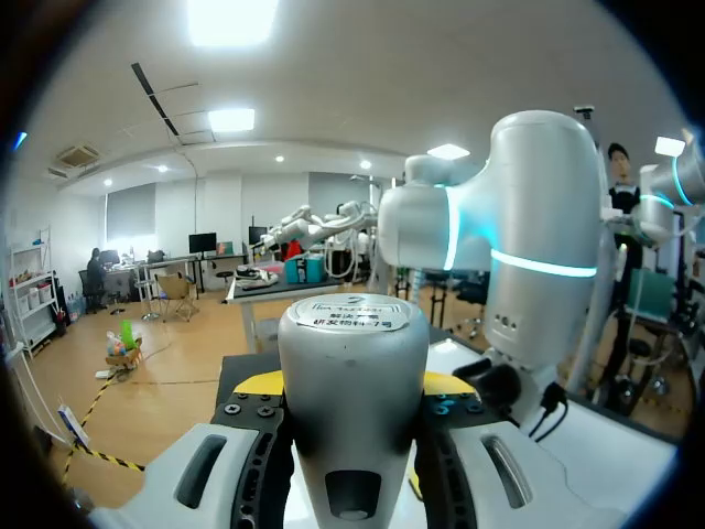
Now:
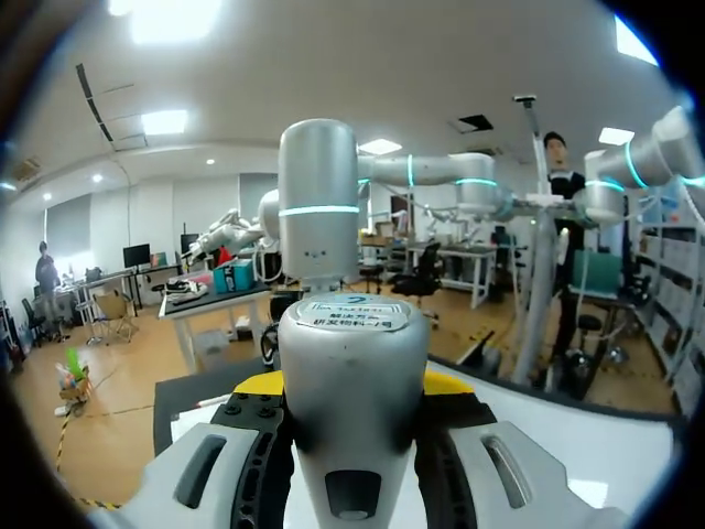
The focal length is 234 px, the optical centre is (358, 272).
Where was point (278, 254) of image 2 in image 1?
[346, 251]
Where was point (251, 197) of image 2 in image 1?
[323, 195]
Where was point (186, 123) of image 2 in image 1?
[254, 122]
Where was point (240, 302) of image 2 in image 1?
[310, 293]
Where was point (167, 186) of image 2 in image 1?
[236, 180]
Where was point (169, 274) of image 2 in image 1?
[235, 263]
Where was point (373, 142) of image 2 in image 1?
[441, 148]
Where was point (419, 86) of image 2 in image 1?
[484, 92]
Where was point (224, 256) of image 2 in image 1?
[293, 249]
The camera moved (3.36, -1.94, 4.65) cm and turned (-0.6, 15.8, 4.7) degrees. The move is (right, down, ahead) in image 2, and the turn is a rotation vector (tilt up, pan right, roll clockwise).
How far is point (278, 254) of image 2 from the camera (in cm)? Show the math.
Match in image 1: (346, 251)
Lens distortion: small
Without the rotation = (346, 251) rotated by (0.6, -15.8, -4.7) degrees = (277, 251)
Parallax in y = 251 - 254 = -3 px, too small to triangulate
Estimated depth ~ 409.4 cm
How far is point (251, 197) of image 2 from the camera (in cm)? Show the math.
Match in image 1: (323, 195)
Lens distortion: too large to triangulate
Estimated depth ~ 444.3 cm
